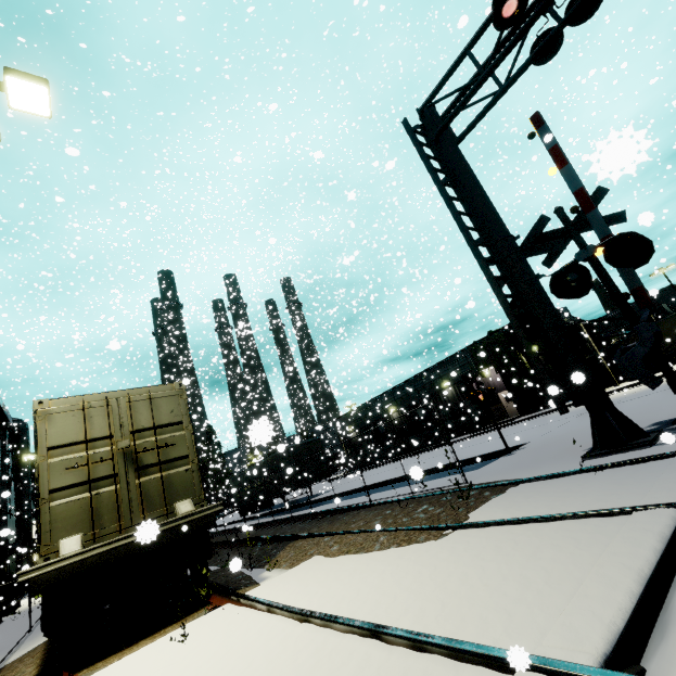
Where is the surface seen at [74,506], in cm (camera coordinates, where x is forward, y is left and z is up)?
(592, 445, -285)

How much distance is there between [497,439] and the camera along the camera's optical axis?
664 inches

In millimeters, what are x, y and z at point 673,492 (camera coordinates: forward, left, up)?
(3399, -3318, -1528)

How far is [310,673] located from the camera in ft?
8.65

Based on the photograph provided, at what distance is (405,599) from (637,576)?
1.91 m

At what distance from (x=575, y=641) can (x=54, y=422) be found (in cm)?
776

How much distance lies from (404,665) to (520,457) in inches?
326

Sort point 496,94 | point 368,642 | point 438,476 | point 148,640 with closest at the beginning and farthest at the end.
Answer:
point 368,642 → point 148,640 → point 496,94 → point 438,476

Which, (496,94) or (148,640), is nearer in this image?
(148,640)

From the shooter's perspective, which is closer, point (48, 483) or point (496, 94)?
point (48, 483)

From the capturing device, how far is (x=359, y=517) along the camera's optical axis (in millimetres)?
8637

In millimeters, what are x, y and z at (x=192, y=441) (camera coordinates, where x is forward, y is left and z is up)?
(7313, 3045, -2168)

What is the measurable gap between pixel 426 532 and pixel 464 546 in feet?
3.99

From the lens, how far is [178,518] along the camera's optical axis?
6.19 meters

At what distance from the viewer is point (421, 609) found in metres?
3.01

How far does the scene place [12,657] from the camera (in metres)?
7.63

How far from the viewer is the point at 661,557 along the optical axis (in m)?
2.55

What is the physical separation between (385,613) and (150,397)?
6069 mm

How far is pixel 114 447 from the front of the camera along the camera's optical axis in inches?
259

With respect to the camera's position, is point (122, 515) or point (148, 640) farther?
point (122, 515)

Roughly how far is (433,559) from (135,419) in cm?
600

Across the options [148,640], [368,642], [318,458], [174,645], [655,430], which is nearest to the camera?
[368,642]

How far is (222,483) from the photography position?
3071 inches
